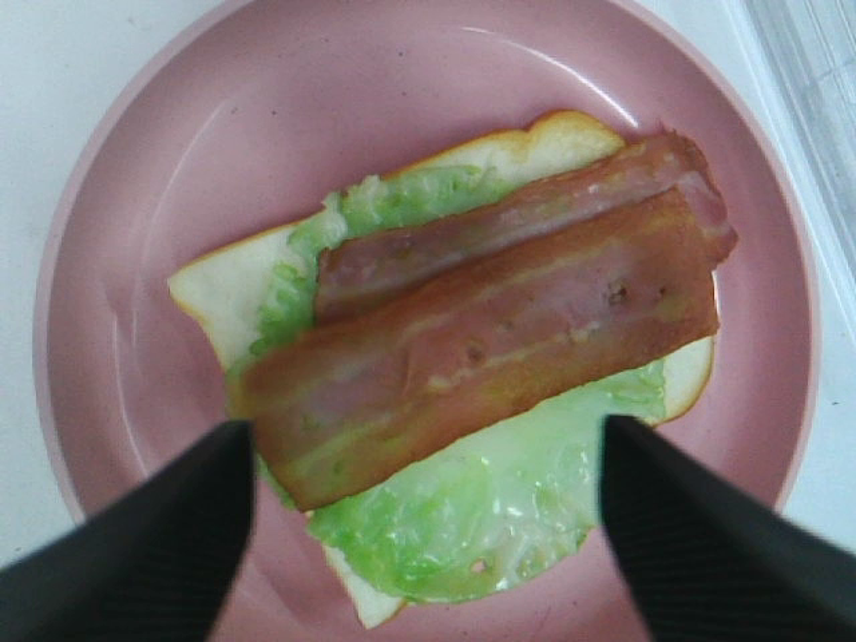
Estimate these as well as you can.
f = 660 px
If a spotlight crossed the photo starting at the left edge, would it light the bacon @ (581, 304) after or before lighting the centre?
after

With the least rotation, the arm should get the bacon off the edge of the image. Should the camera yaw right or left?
left

